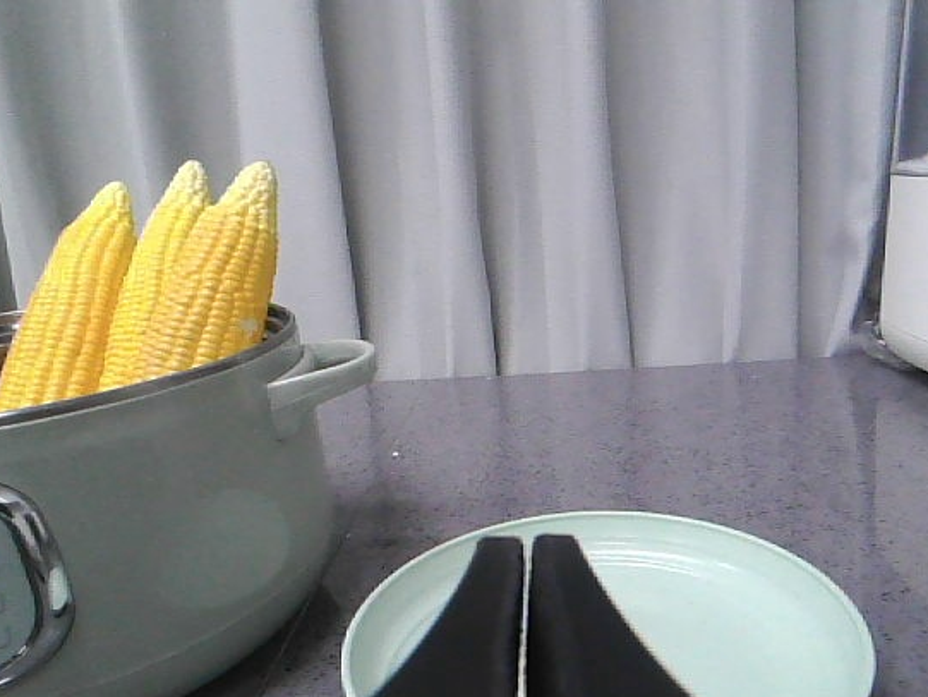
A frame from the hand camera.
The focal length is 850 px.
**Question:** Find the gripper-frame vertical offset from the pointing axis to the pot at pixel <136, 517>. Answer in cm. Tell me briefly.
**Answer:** Move 7.6 cm down.

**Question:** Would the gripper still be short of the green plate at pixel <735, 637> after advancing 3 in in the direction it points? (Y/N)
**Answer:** Y

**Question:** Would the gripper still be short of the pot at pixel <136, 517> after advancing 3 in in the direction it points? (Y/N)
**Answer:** Y

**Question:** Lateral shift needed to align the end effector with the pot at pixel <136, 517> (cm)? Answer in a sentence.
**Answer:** Relative to the jaws, the side-to-side position of the pot at pixel <136, 517> is 13.3 cm left.

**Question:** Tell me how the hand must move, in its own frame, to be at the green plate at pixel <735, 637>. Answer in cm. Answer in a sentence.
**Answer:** Move the gripper 8.5 cm right, 14.6 cm down and 18.3 cm forward.

